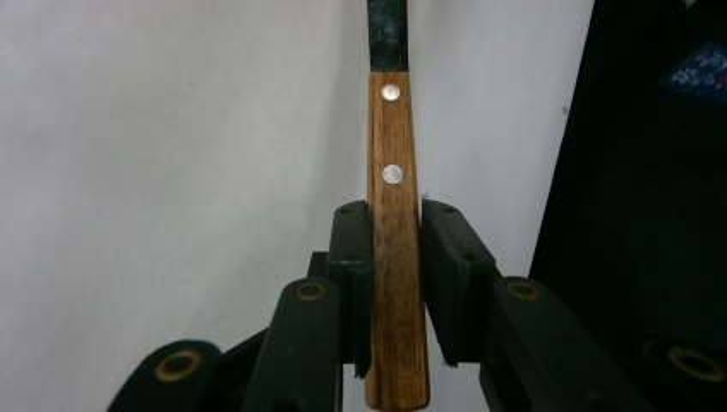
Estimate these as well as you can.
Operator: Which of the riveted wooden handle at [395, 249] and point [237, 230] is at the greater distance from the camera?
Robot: Point [237, 230].
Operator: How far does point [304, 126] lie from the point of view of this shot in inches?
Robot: 5.5 in.
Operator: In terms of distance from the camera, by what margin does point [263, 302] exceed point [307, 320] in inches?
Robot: 2.7 in.
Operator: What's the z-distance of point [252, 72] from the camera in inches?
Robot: 5.6 in.
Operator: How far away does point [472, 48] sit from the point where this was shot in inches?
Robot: 6.1 in.
